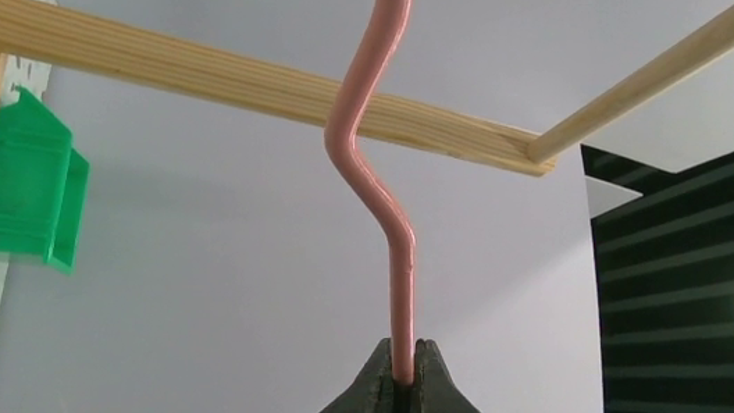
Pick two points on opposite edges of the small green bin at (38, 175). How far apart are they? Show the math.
Physical size: about 15.5 cm
Edges: (22, 254), (47, 109)
Apparent size = sqrt((47 - 22)^2 + (254 - 109)^2) = 147 px
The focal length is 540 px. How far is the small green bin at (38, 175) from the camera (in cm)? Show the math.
Distance = focal length * physical size / apparent size = 540 * 15.5 / 147 = 56.9 cm
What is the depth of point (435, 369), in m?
0.118
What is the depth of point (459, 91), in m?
0.949
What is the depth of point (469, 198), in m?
0.967
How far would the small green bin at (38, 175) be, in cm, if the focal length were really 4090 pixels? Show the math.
Distance = focal length * physical size / apparent size = 4090 * 15.5 / 147 = 431.3 cm
